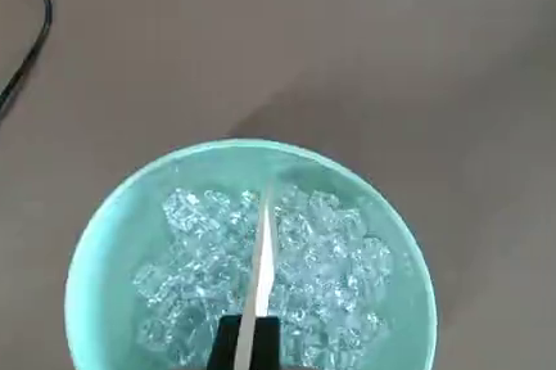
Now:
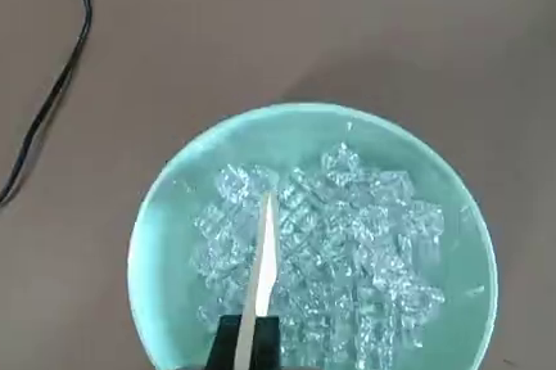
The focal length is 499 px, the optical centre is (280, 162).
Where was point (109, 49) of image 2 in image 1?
[68, 53]
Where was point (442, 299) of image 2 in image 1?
[384, 337]
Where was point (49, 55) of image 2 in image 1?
[3, 54]
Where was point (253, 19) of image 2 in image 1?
[219, 38]
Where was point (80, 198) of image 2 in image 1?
[25, 204]
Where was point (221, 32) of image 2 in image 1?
[185, 48]
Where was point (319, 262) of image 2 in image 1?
hidden
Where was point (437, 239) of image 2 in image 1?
[382, 279]
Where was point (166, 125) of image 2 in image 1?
[121, 136]
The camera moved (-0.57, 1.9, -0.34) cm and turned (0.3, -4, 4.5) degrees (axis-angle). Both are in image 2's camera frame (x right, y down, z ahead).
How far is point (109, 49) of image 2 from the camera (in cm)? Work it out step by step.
Match in image 1: (68, 53)
Lens distortion: small
Corrected for the turn = (68, 53) rotated by (-0.3, 4, -4.5) degrees = (101, 74)
Disparity in y = 74 − 49 = 25 px
Pixels from centre = 74 − 162 = -88 px
Depth = (focal length × move down − pixels from centre × move ahead) ÷ disparity = (499 × 1.9 − (-88) × (-0.34)) ÷ 25 = (948.1 − 29.92) ÷ 25 = 918.18 ÷ 25 = 36.7 cm
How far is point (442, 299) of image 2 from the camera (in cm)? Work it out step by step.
Match in image 1: (384, 337)
Lens distortion: small
Corrected for the turn = (384, 337) rotated by (-0.3, 4, -4.5) degrees = (435, 333)
Disparity in y = 333 − 299 = 34 px
Pixels from centre = 333 − 162 = 171 px
Depth = (focal length × move down − pixels from centre × move ahead) ÷ disparity = (499 × 1.9 − 171 × (-0.34)) ÷ 34 = (948.1 − (-58.14)) ÷ 34 = 1006.24 ÷ 34 = 29.6 cm
